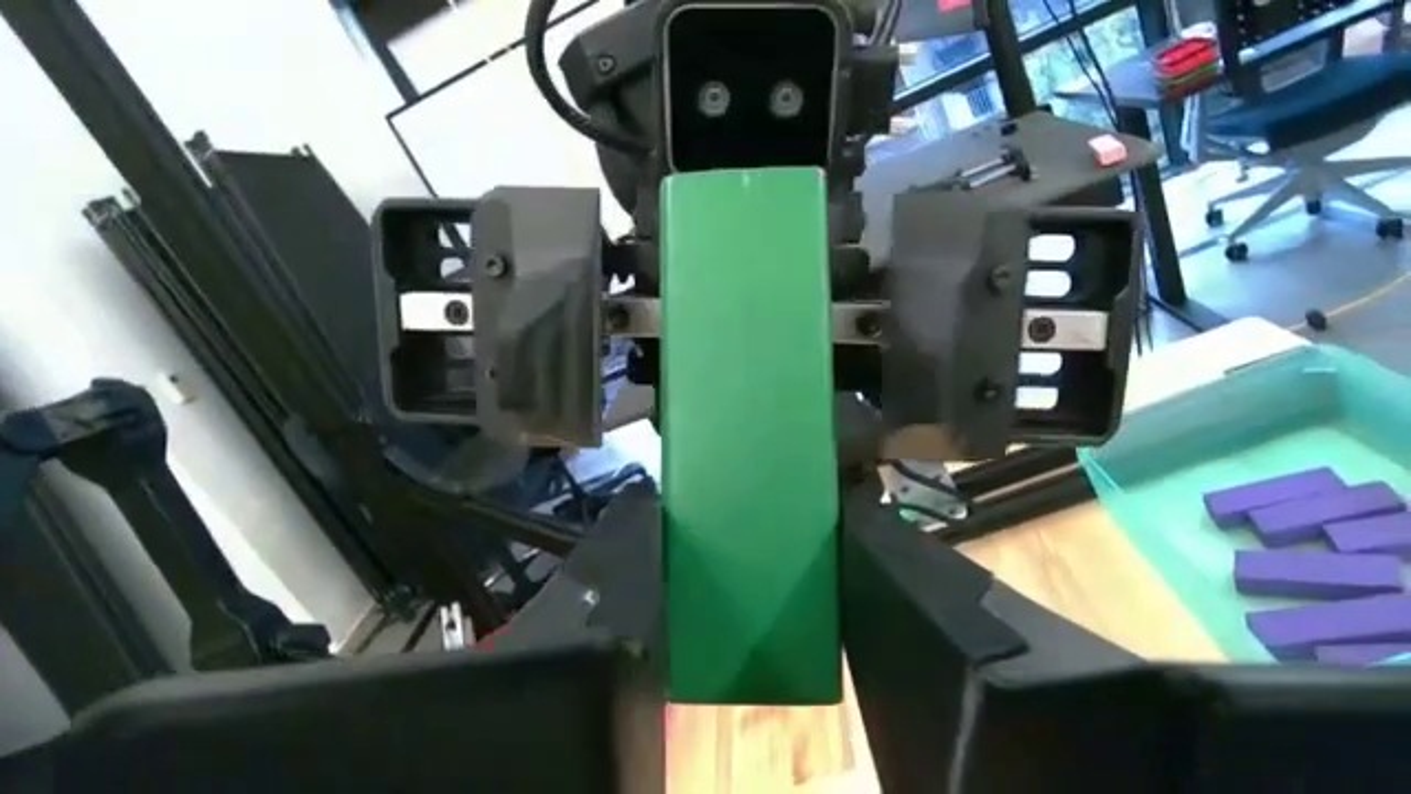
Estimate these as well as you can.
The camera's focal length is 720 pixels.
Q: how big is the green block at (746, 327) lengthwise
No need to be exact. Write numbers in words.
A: Three inches.
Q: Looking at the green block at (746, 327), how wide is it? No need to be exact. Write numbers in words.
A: One inch.
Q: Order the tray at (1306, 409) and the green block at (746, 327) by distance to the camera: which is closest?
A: The green block.
